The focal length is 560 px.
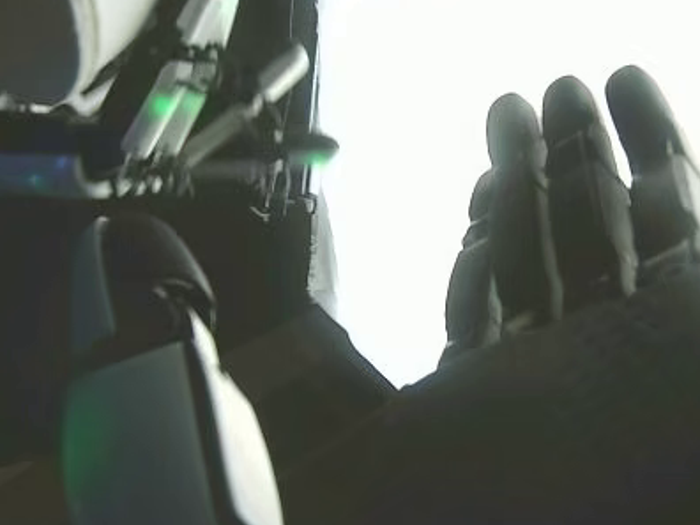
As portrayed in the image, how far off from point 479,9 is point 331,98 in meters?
0.24

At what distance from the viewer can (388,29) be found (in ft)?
1.50

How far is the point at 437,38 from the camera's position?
0.41 meters

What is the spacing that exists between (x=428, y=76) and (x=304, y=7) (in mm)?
182

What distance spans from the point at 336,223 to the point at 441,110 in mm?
278

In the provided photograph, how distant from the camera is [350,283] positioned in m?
0.75

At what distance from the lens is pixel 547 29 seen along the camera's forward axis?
0.33 meters

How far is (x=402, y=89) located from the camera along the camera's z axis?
479 millimetres

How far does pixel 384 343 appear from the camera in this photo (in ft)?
2.45

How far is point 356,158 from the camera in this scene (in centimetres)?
59.2

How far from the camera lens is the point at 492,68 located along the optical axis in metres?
0.38

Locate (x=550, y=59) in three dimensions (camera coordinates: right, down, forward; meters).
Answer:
(0.129, -0.132, 0.337)

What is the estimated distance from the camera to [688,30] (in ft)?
0.84

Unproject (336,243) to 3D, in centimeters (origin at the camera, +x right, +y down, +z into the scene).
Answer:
(-1.4, -2.5, 72.9)

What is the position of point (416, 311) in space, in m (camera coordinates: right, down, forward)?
(0.076, 0.056, 0.640)
